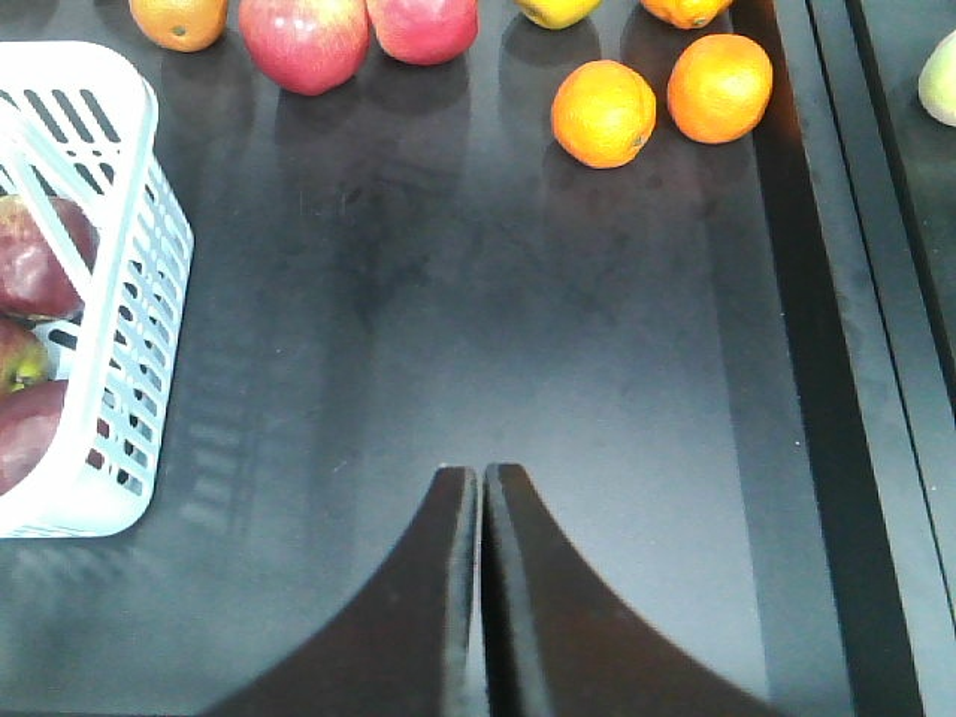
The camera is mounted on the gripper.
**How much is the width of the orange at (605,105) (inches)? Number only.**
2.9

